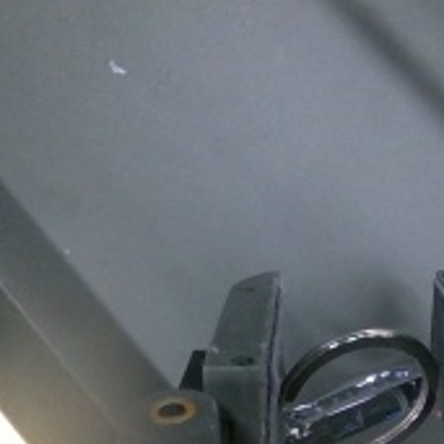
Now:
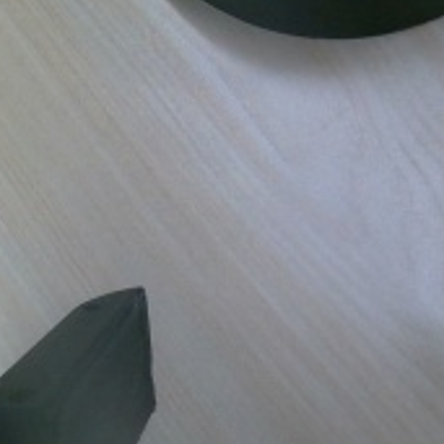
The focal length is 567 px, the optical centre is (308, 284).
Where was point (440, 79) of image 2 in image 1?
out of view
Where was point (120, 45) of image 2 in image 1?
out of view
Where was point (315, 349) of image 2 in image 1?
out of view
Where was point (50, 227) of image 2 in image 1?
out of view
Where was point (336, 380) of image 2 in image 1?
out of view
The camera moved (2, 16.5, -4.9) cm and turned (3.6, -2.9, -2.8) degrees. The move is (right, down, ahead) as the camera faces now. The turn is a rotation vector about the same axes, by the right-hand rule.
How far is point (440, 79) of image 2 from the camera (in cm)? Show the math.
Match in image 1: out of view, so can't triangulate
Estimated depth ≈ 17.2 cm
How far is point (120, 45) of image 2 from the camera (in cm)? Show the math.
Match in image 1: out of view, so can't triangulate
Estimated depth ≈ 18.0 cm
